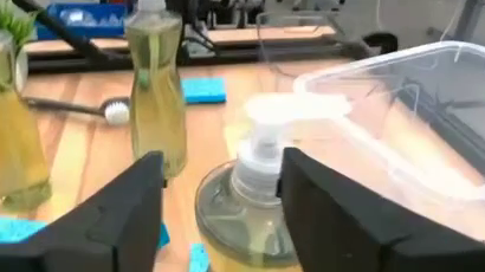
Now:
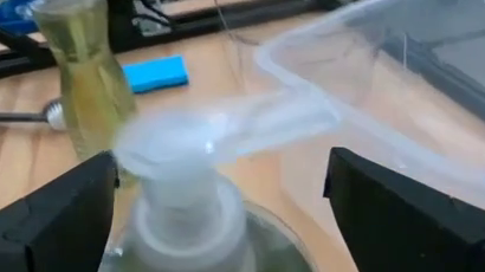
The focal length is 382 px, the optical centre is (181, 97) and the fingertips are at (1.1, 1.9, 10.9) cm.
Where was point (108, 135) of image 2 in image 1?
[162, 136]
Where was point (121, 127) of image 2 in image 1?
[176, 129]
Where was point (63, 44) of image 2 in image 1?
[141, 55]
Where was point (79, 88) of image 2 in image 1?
[147, 92]
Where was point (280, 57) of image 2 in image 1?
[313, 90]
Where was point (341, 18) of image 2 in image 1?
[366, 66]
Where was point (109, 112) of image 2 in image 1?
[167, 116]
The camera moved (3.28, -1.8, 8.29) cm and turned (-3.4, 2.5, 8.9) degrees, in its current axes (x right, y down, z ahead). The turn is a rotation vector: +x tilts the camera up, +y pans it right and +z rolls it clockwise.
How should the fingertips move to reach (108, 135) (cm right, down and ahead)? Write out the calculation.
Same point in image 1: (162, 136)
Lens distortion: small
Without the rotation = (162, 136) rotated by (3.4, -2.5, -8.9) degrees = (150, 117)
Disparity in x = 150 - 108 = 42 px
Pixels from centre = 150 - 181 = -31 px
Depth = (focal length * move right - pixels from centre * move ahead) / disparity = (382 * 3.28 - (-31) * 8.29) / 42 = (1252.96 - (-256.99)) / 42 = 1509.95 / 42 = 36.0 cm
Right of the camera = (x - centre x) * depth / focal length = (108 - 181) * 36.0 / 382 = -6.9 cm
Down from the camera = (y - centre y) * depth / focal length = (135 - 97) * 36.0 / 382 = 3.6 cm
From the fingertips = (right, down, depth) - fingertips = (-6.9, 3.6, 36.0) - (1.1, 1.9, 10.9) = (-8.0, 1.7, 25.1) cm
Would the fingertips close on that exact spot? no
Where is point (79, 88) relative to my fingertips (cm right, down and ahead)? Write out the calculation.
Same point in image 1: (147, 92)
Lens distortion: small
Without the rotation = (147, 92) rotated by (3.4, -2.5, -8.9) degrees = (128, 76)
Disparity in x = 128 - 79 = 49 px
Pixels from centre = 128 - 181 = -53 px
Depth = (focal length * move right - pixels from centre * move ahead) / disparity = (382 * 3.28 - (-53) * 8.29) / 49 = (1252.96 - (-439.37)) / 49 = 1692.33 / 49 = 34.5 cm
Right of the camera = (x - centre x) * depth / focal length = (79 - 181) * 34.5 / 382 = -9.2 cm
Down from the camera = (y - centre y) * depth / focal length = (88 - 97) * 34.5 / 382 = -0.8 cm
From the fingertips = (right, down, depth) - fingertips = (-9.2, -0.8, 34.5) - (1.1, 1.9, 10.9) = (-10.3, -2.7, 23.6) cm
Would the fingertips close on that exact spot? no
